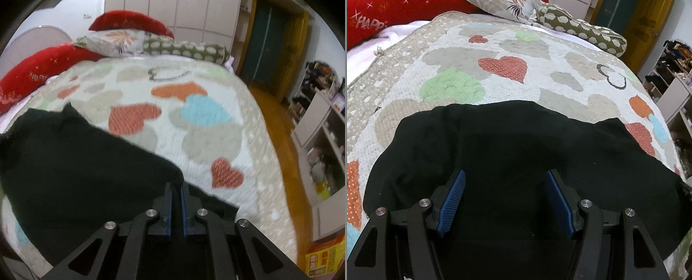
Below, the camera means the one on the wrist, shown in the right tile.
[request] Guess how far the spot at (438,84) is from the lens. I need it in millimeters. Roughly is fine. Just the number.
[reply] 202
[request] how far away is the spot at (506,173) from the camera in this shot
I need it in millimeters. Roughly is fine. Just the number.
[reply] 137
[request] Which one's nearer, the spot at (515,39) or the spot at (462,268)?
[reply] spot at (462,268)
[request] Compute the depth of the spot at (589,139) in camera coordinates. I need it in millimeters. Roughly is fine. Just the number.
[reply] 174
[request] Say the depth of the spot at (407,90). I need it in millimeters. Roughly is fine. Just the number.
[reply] 181
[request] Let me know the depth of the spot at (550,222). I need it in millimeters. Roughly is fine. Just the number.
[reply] 126
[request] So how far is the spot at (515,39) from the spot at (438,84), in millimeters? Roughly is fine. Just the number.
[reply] 246
